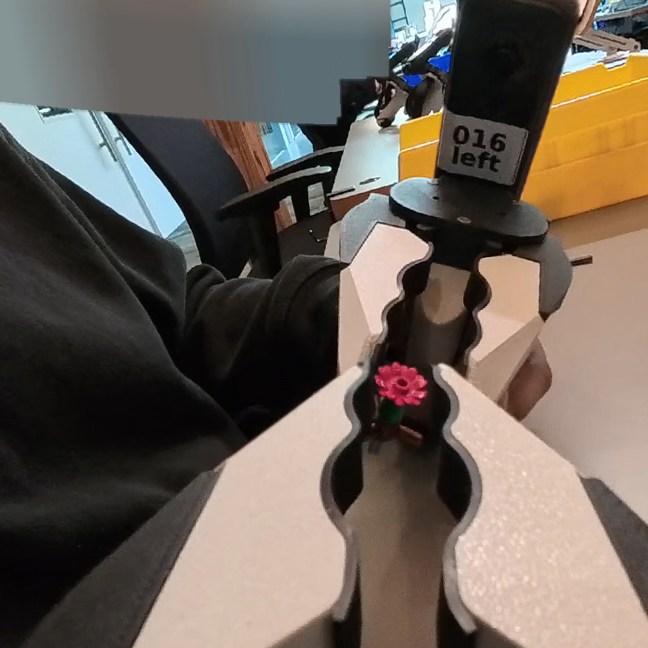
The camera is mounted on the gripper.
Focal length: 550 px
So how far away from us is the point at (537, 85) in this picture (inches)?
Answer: 9 in
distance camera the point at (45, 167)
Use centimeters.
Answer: 36 cm
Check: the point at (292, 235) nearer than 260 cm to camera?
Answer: yes
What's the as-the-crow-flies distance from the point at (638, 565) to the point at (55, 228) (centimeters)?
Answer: 30 cm
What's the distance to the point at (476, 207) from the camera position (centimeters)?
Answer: 25 cm
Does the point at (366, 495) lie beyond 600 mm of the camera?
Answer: no
